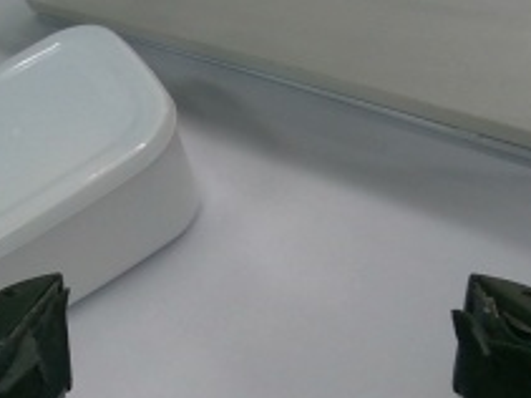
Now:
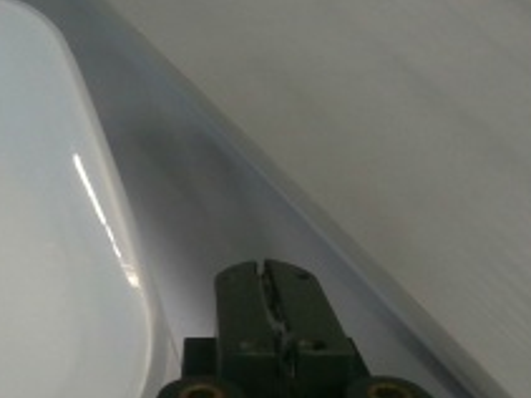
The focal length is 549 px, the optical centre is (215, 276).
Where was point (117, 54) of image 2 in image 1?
[165, 58]
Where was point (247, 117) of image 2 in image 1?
[248, 47]
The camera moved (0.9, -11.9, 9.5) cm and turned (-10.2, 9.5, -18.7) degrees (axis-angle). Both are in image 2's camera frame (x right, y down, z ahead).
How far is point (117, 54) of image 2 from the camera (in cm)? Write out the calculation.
Match in image 1: (165, 58)
Lens distortion: small
With the camera's turn undone = (165, 58) rotated by (10.2, -9.5, 18.7) degrees = (162, -90)
Shift in y = -90 − 54 = -144 px
Pixels from centre = -90 − 276 = -366 px
Depth = (focal length × move down − pixels from centre × move ahead) ÷ shift = (549 × (-11.9) − (-366) × 9.5) ÷ (-144) = (-6533.1 − (-3477)) ÷ (-144) = -3056.1 ÷ (-144) = 21.2 cm
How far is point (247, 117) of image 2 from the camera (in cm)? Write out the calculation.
Match in image 1: (248, 47)
Lens distortion: small
With the camera's turn undone = (248, 47) rotated by (10.2, -9.5, 18.7) degrees = (252, -64)
Shift in y = -64 − 117 = -181 px
Pixels from centre = -64 − 276 = -340 px
Depth = (focal length × move down − pixels from centre × move ahead) ÷ shift = (549 × (-11.9) − (-340) × 9.5) ÷ (-181) = (-6533.1 − (-3230)) ÷ (-181) = -3303.1 ÷ (-181) = 18.2 cm
